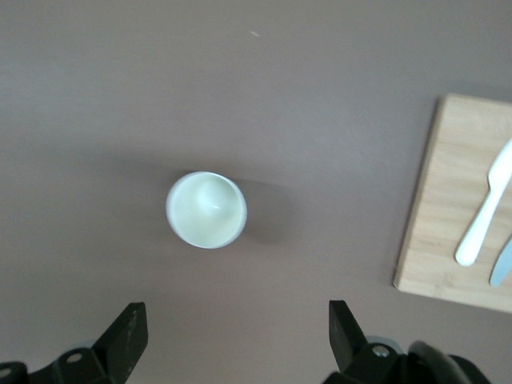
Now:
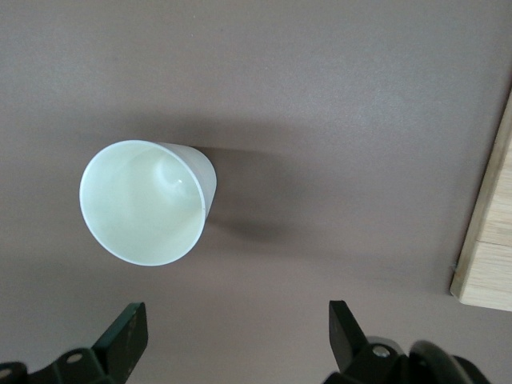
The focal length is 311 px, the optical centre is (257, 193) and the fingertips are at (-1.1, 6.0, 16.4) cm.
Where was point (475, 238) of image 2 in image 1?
[407, 246]
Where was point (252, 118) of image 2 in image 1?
[266, 160]
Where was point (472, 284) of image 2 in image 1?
[405, 277]
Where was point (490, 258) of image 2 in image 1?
[416, 260]
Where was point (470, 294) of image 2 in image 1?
[404, 285]
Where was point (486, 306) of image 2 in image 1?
[414, 293]
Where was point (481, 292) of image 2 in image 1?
[411, 283]
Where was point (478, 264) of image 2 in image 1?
[409, 264]
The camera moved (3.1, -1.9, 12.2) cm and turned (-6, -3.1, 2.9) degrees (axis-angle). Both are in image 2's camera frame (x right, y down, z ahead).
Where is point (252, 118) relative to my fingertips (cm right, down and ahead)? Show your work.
Same point in image 1: (266, 160)
Lens distortion: small
Corrected for the turn = (266, 160) rotated by (6, 3.1, -2.9) degrees = (281, 126)
Disparity in x = 281 − 252 = 29 px
Pixels from centre = 281 − 257 = 24 px
Depth = (focal length × move right − pixels from centre × move ahead) ÷ disparity = (311 × 3.1 − 24 × 12.2) ÷ 29 = (964.1 − 292.8) ÷ 29 = 671.3 ÷ 29 = 23.1 cm
Right of the camera = (x − centre x) × depth ÷ focal length = (252 − 257) × 23.1 ÷ 311 = -0.4 cm
Down from the camera = (y − centre y) × depth ÷ focal length = (118 − 193) × 23.1 ÷ 311 = -5.6 cm
Offset = (right, down, depth) − fingertips = (-0.4, -5.6, 23.1) − (-1.1, 6.0, 16.4) = (0.7, -11.6, 6.7) cm
Would the fingertips close on that exact spot? no
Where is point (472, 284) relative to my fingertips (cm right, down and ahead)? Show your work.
Same point in image 1: (405, 277)
Lens distortion: small
Corrected for the turn = (405, 277) rotated by (6, 3.1, -2.9) degrees = (426, 237)
Disparity in y = 237 − 284 = -47 px
Pixels from centre = 237 − 193 = 44 px
Depth = (focal length × move down − pixels from centre × move ahead) ÷ disparity = (311 × (-1.9) − 44 × 12.2) ÷ (-47) = (-590.9 − 536.8) ÷ (-47) = -1127.7 ÷ (-47) = 24.0 cm
Right of the camera ≈ 16.8 cm
Down from the camera ≈ 7.1 cm
Offset = (right, down, depth) − fingertips = (16.8, 7.1, 24.0) − (-1.1, 6.0, 16.4) = (17.9, 1.1, 7.6) cm
Would the fingertips close on that exact spot? no
